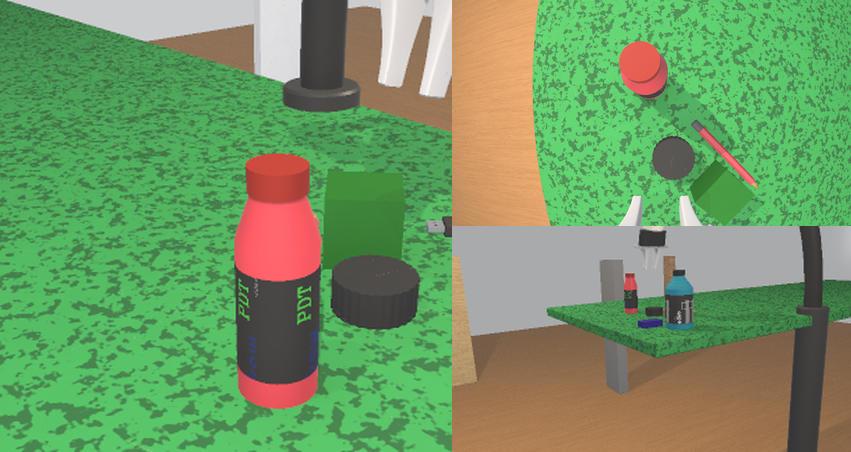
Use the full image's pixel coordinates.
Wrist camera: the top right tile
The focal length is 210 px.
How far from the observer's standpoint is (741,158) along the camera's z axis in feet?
0.879

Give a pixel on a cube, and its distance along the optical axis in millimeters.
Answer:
(719, 193), 219 millimeters

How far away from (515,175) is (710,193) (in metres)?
1.396

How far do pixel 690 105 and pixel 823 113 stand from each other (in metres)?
0.225

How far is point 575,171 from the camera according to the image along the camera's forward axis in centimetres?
28.1

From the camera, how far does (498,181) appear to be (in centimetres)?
117.7

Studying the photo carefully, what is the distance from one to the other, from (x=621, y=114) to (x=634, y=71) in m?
0.133

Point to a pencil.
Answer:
(723, 152)

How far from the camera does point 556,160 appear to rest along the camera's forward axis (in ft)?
0.927

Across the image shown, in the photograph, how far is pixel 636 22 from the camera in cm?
27.3

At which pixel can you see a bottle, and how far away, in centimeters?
(643, 69), 14.9 centimeters

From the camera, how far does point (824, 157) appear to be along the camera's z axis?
0.260m

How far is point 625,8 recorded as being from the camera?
0.898 feet

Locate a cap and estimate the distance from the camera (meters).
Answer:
[673,158], 0.250 meters

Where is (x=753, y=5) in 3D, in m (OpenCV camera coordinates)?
(0.150, -0.161, 0.263)

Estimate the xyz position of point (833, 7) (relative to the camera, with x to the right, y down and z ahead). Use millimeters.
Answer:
(333, -198, 252)

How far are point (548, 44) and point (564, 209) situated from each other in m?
0.250

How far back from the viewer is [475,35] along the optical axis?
3.858ft

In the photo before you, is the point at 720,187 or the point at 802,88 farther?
the point at 802,88
